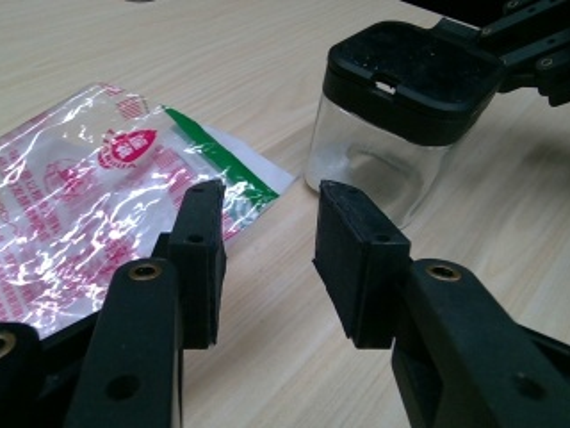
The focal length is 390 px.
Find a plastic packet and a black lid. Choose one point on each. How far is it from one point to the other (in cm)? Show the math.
Plastic packet: at (6, 236), depth ≈ 16.2 cm
Black lid: at (410, 77), depth ≈ 17.8 cm
Offset across the image ≈ 19.1 cm
Depth offset = 17.8 - 16.2 = 1.6 cm
Straight-line distance = sqrt(offset across the image^2 + depth offset^2) = sqrt(19.1^2 + 1.6^2) = 19.2 cm
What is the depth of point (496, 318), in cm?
6.3
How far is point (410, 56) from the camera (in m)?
0.19
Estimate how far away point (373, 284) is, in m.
0.08
